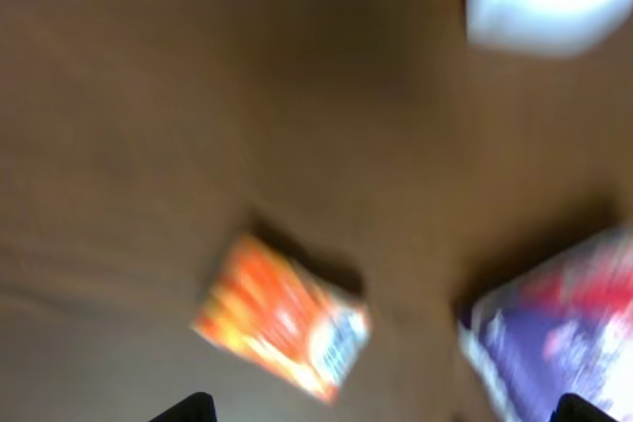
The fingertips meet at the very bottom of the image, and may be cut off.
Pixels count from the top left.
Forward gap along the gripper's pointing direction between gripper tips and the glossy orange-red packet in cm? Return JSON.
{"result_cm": 11.5}
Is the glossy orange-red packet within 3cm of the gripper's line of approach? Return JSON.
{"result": false}
